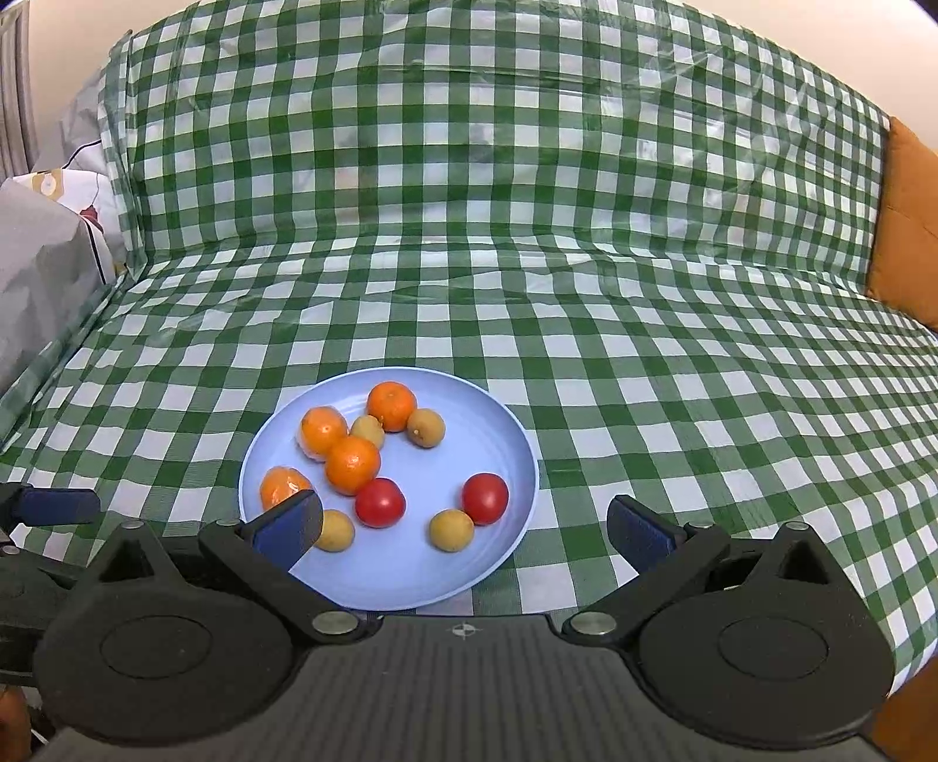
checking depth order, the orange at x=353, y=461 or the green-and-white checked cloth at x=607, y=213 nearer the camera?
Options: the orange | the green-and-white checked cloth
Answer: the orange
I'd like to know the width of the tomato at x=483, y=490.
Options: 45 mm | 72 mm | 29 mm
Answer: 29 mm
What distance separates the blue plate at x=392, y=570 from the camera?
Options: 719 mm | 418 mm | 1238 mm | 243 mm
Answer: 243 mm
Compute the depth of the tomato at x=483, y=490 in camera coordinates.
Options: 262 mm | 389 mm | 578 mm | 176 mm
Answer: 262 mm
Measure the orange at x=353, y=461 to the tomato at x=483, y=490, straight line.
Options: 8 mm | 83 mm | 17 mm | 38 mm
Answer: 83 mm
